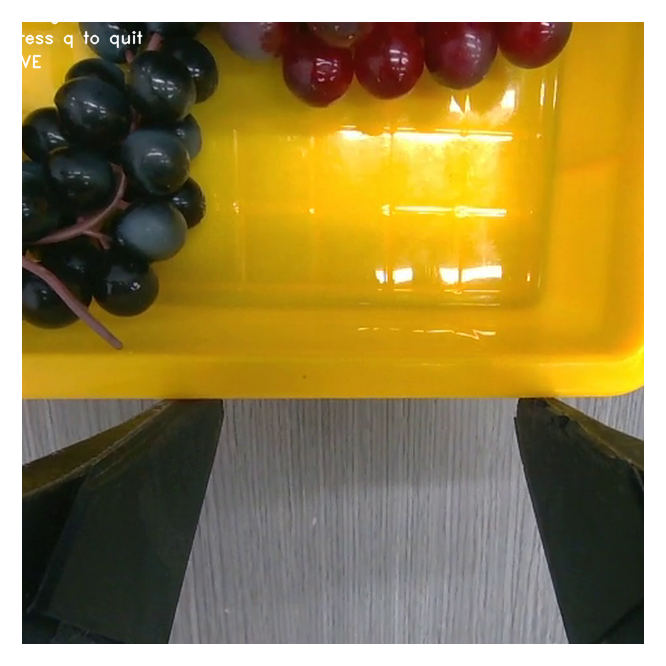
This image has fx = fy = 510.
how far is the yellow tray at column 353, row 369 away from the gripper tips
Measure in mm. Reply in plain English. Straight-line range from the fingertips to the yellow tray at column 353, row 369: 26 mm.
